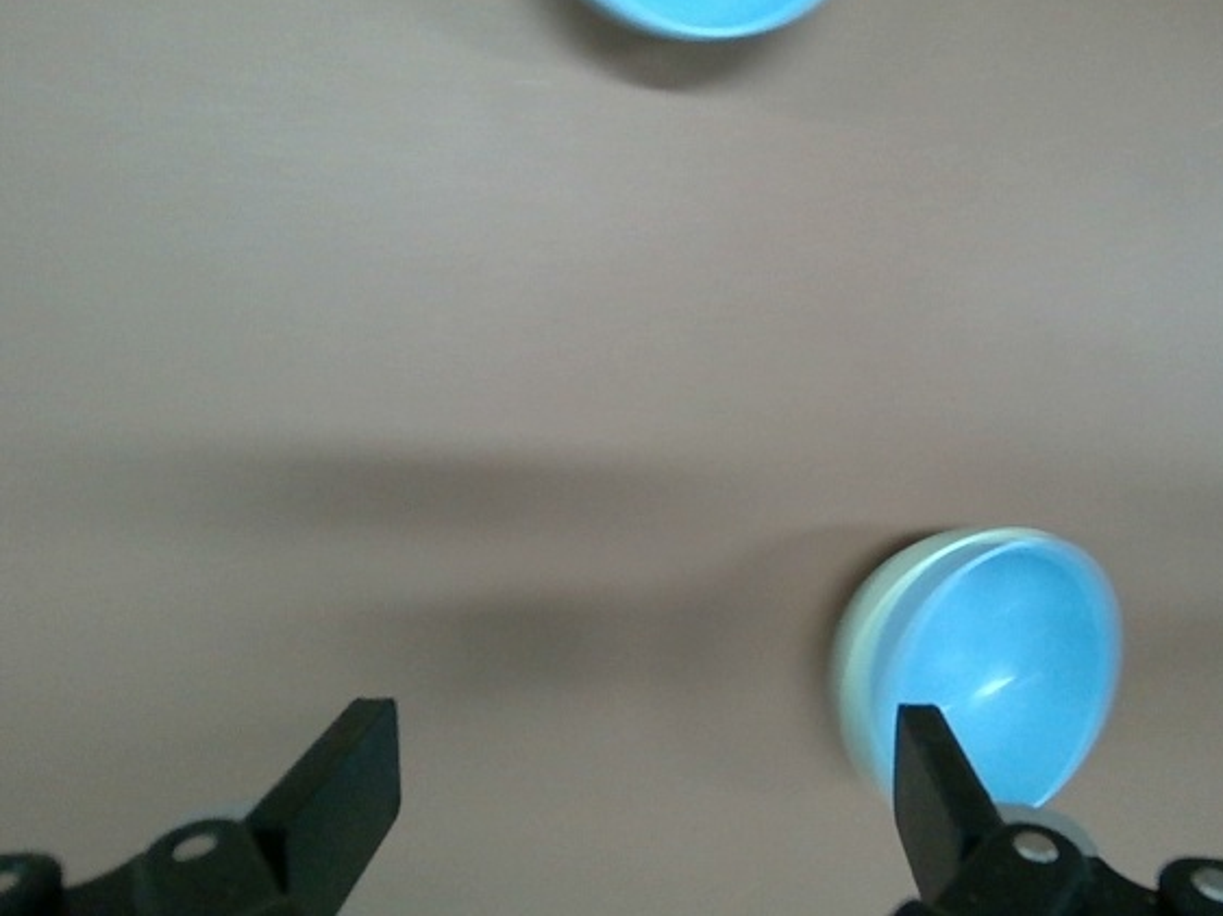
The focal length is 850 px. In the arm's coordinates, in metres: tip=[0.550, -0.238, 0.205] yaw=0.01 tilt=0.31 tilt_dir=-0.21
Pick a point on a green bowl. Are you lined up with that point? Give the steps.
Green bowl: pixel (867, 634)
Where the gripper would land: (533, 477)
Offset right in the picture ≈ 0.142 m
Offset up in the picture ≈ -0.078 m
Picture right, in the arm's axes = (cos(yaw), sin(yaw)) = (cos(0.01), sin(0.01)) = (1.000, 0.010)
Picture up, in the arm's axes = (-sin(yaw), cos(yaw)) = (-0.010, 1.000)
Move = offset right × picture right + offset up × picture up = 0.142 × (1.000, 0.010) + (-0.078) × (-0.010, 1.000) = (0.143, -0.077) m
New position = tip + move = (0.550, -0.238) + (0.143, -0.077) = (0.693, -0.315) m
Distance to move = √(0.143² + (-0.077)²) = 0.162 m
Lined up (within 0.02 m)? 0.162 ≥ 0.02, so no
